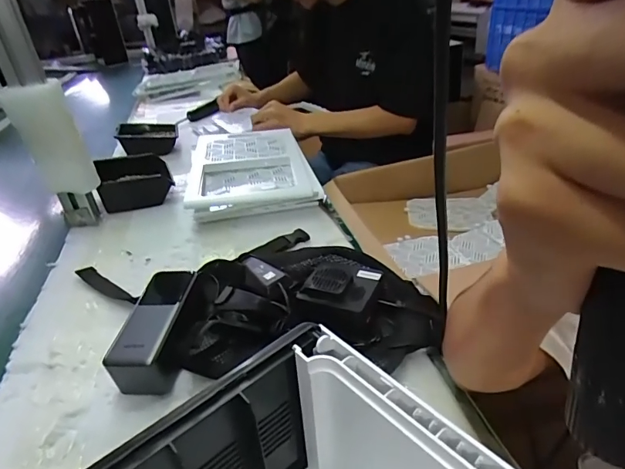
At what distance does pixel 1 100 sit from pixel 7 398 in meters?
0.406

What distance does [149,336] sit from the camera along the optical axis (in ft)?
1.367

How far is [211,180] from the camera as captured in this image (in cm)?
82.7

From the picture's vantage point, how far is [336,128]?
117.6 centimetres

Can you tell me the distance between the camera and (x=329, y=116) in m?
1.210

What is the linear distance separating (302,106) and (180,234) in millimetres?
960

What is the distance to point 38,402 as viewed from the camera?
419mm

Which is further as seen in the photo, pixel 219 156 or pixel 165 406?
pixel 219 156

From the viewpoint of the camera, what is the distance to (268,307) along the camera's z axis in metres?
0.427

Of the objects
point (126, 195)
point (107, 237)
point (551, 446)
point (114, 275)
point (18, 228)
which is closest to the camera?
point (551, 446)

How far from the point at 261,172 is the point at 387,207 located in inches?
12.71

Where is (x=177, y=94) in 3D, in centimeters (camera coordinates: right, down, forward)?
(-57.5, -59.8, 185.6)

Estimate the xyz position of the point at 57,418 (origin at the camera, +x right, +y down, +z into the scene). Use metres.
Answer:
(-0.236, 0.171, 0.403)

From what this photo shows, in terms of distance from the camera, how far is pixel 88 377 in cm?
44.7

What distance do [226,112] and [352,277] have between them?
1055 millimetres

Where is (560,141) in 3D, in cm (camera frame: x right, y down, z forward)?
(5.8, -2.2, 10.1)

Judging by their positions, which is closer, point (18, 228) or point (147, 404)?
point (147, 404)

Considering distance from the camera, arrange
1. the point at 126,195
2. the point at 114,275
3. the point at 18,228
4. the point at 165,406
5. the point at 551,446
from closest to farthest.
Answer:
1. the point at 165,406
2. the point at 551,446
3. the point at 114,275
4. the point at 126,195
5. the point at 18,228

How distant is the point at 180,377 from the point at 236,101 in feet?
3.644

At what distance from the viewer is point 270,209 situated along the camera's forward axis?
2.480ft

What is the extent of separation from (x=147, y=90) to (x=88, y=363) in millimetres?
1599

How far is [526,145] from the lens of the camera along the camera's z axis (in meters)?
0.108
